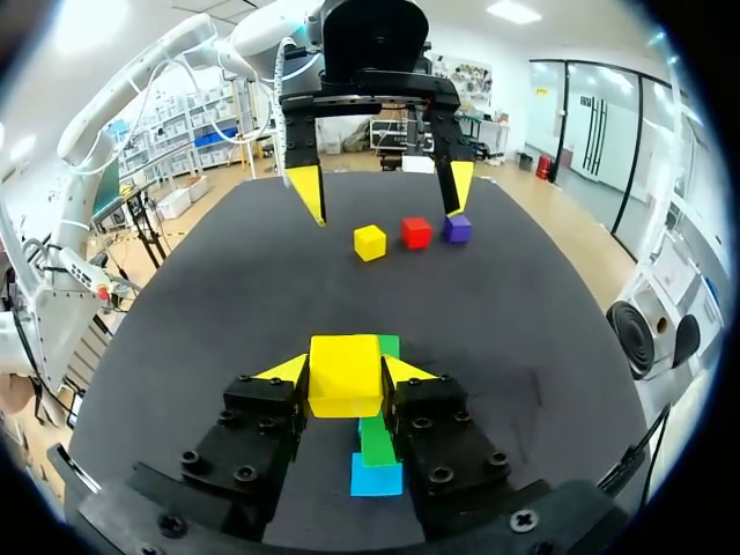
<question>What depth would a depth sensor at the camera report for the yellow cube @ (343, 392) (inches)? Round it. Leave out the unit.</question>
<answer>3</answer>
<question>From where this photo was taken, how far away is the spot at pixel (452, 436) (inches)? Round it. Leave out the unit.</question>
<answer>2</answer>
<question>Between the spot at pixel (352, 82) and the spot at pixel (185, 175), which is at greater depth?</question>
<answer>spot at pixel (185, 175)</answer>
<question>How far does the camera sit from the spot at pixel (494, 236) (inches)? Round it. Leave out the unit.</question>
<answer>14</answer>
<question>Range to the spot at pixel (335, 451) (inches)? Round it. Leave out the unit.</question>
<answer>5</answer>
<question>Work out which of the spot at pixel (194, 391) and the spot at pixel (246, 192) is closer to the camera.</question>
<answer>spot at pixel (194, 391)</answer>
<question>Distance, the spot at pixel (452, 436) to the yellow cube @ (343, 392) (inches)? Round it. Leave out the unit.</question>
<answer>2</answer>
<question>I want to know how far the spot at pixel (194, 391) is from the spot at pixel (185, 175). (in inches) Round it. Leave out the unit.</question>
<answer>205</answer>
